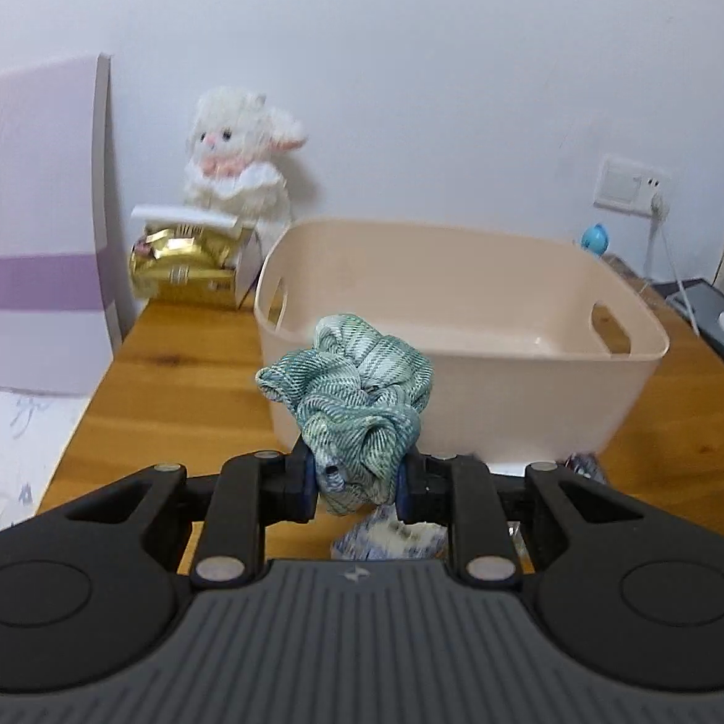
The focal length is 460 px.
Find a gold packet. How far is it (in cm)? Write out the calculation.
Pixel: (178, 262)
Opposite edges: (190, 303), (200, 223)
Size in pixels = √((200 - 190)² + (303 - 223)²) = 81 px
Physical size ≈ 9.2 cm
Depth = focal length · physical size / size in pixels = 460 · 9.2 / 81 = 52.2 cm
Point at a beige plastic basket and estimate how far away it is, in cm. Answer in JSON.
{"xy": [511, 365], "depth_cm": 26.0}
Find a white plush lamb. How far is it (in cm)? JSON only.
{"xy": [237, 131], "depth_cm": 52.2}
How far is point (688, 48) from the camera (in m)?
0.548
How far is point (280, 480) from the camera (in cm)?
10.3
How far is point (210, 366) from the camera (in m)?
0.419
